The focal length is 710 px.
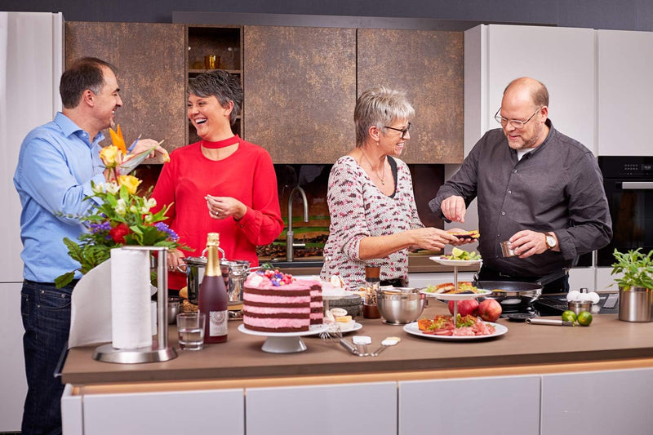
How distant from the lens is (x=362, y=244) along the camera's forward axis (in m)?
2.62

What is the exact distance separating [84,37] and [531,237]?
2.76 m

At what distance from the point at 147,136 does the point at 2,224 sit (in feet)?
3.01

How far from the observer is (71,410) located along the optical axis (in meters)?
1.66

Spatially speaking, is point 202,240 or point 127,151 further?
point 202,240

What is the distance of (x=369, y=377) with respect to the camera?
1.82m

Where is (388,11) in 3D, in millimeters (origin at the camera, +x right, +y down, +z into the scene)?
(405, -1351, 4676)

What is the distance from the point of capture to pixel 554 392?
6.26 feet

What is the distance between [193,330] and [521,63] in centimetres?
305

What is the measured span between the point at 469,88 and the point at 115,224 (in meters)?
2.96

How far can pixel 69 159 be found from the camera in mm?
2600

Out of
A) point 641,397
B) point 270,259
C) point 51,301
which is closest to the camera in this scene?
point 641,397

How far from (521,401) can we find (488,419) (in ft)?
0.34

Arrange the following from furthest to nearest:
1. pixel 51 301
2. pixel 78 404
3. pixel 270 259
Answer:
pixel 270 259 → pixel 51 301 → pixel 78 404

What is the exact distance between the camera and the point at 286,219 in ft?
15.2

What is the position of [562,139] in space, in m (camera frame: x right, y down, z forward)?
(1.01, -0.33, 3.05)

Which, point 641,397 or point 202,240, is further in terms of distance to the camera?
point 202,240

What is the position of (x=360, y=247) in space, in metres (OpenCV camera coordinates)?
(0.12, 0.11, 2.63)

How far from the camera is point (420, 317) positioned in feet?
7.93

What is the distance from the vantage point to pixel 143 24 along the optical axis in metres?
4.07

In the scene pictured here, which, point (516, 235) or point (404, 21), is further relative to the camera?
point (404, 21)

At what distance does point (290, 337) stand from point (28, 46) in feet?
8.84

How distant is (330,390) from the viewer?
1.78 m
